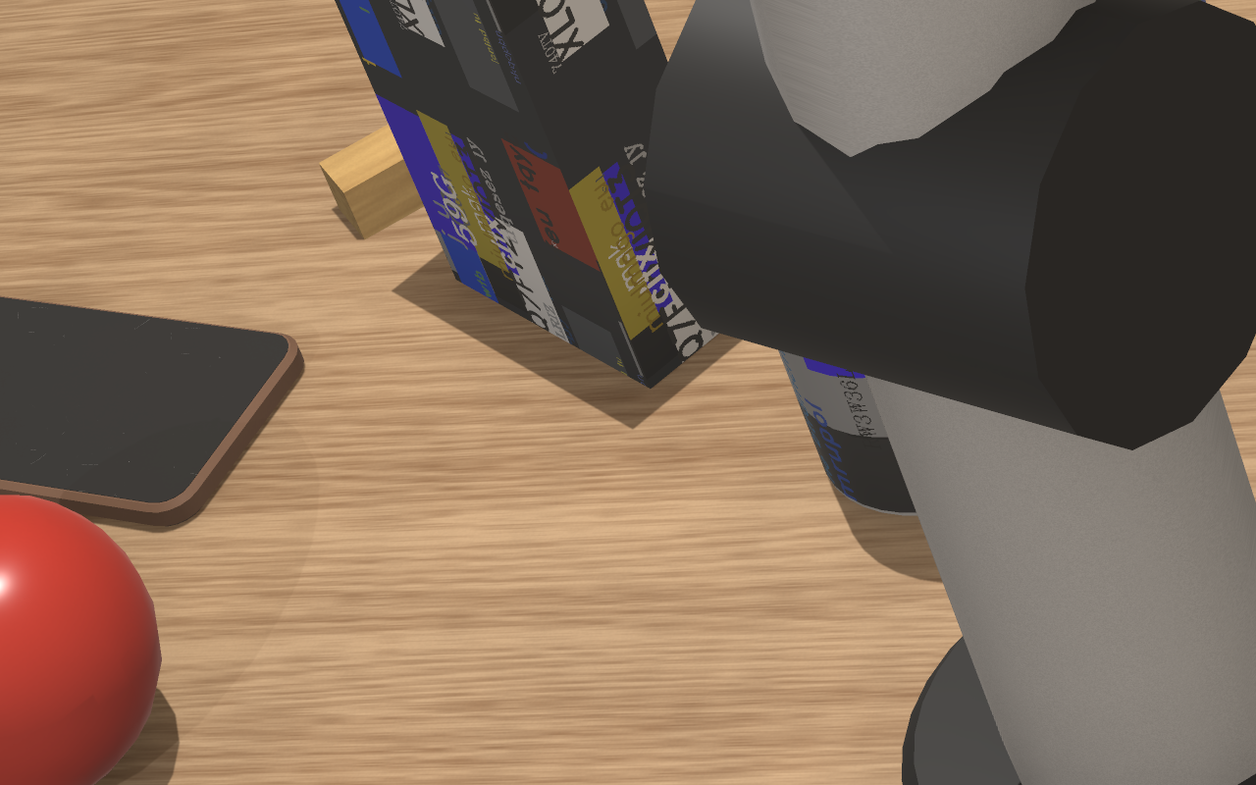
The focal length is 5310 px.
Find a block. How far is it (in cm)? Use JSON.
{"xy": [372, 183], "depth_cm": 145.0}
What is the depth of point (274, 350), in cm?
141.9
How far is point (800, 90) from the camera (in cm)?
104.6
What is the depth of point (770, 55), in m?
1.054
